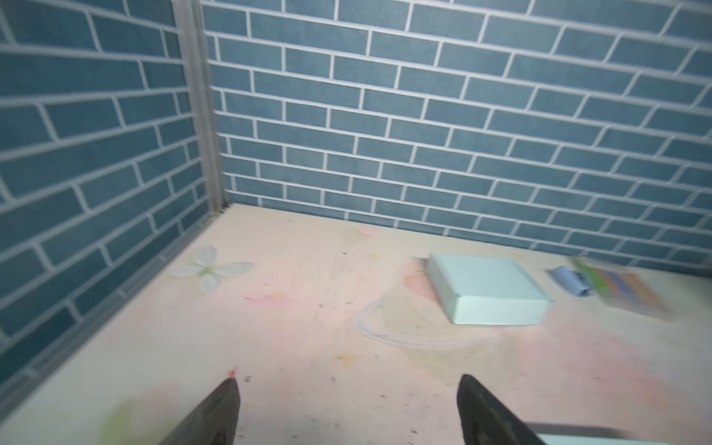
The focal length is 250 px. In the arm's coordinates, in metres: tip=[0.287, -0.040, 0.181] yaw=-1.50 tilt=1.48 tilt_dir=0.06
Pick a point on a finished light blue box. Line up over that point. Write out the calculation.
Finished light blue box: pixel (488, 292)
Going straight down, the gripper lands: below the picture
Offset right in the picture ≈ 0.231 m
Offset up in the picture ≈ 0.220 m
Picture right, in the arm's axes = (cos(yaw), sin(yaw)) = (cos(-1.50), sin(-1.50)) = (0.071, -0.997)
Picture up, in the arm's axes = (-sin(yaw), cos(yaw)) = (0.997, 0.071)
Move = offset right * picture right + offset up * picture up = 0.231 * (0.071, -0.997) + 0.220 * (0.997, 0.071) = (0.236, -0.215) m
Target = tip + move = (0.287, -0.040) + (0.236, -0.215) = (0.523, -0.255) m
Distance to move = sqrt(0.236^2 + (-0.215)^2) = 0.319 m
Lined up before moving (within 0.02 m)? 0.319 >= 0.02, so no
